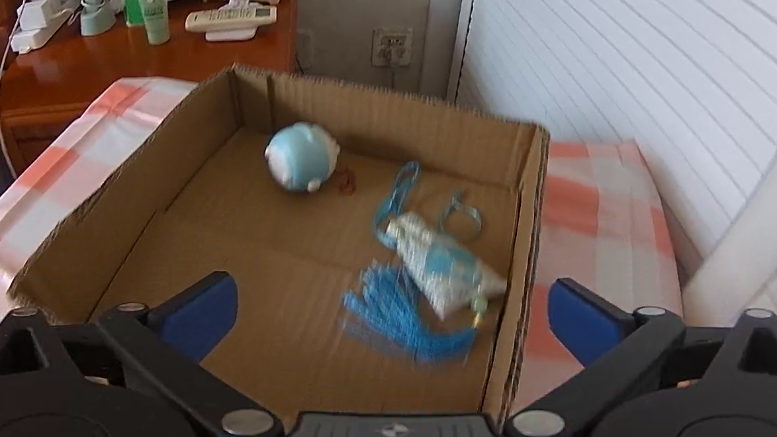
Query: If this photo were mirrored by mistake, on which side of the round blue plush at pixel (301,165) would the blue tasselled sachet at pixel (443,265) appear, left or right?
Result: left
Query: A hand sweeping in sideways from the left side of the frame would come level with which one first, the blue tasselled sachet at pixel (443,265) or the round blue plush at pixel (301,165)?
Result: the round blue plush
